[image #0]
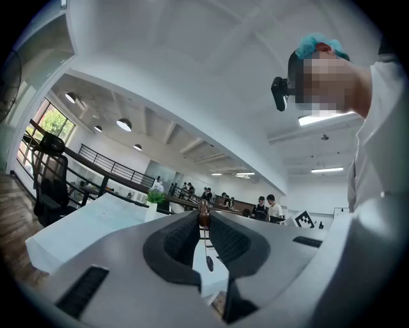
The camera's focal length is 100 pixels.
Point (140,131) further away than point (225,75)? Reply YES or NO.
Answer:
YES
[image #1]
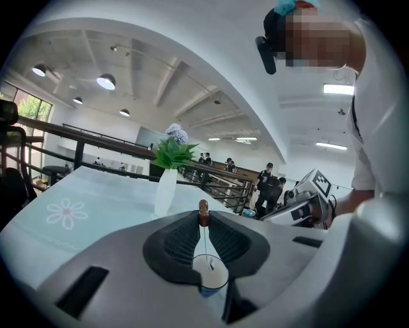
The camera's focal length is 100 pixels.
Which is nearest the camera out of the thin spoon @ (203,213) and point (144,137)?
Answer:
The thin spoon @ (203,213)
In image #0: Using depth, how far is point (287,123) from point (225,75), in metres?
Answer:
2.13m
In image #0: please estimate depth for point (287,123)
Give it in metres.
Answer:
2.13m
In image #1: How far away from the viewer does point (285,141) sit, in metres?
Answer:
3.22m
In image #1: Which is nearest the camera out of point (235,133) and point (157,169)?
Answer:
Point (157,169)
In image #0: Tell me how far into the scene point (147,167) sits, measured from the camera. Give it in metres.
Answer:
5.79m
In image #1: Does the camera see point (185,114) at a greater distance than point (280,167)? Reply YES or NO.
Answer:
YES
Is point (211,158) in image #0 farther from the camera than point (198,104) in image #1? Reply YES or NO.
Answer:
YES
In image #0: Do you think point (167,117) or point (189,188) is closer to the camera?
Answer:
Point (167,117)
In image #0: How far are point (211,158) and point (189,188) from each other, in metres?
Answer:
2.28m
